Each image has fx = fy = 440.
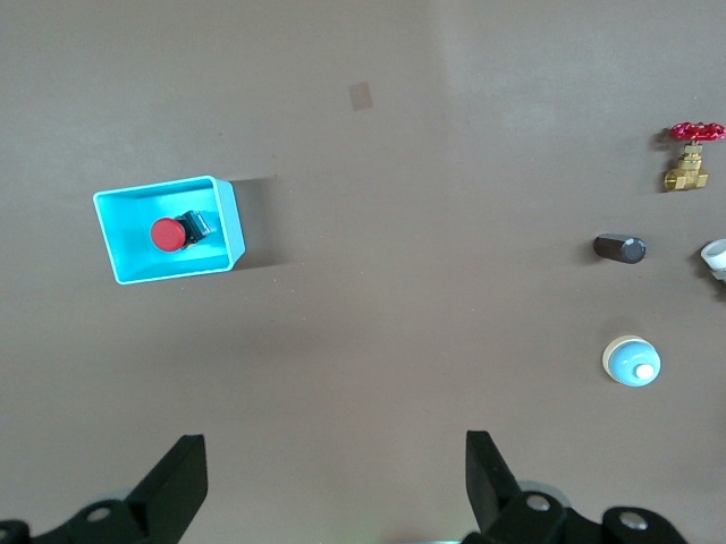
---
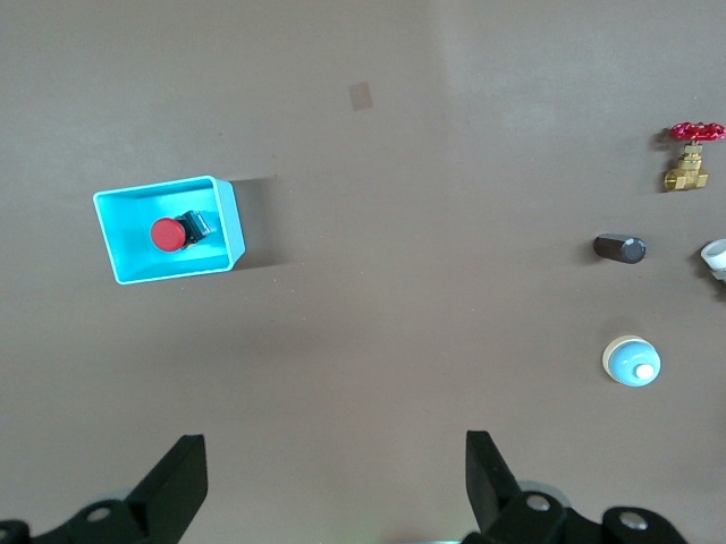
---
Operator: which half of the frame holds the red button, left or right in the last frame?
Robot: left
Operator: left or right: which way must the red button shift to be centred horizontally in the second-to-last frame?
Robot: right
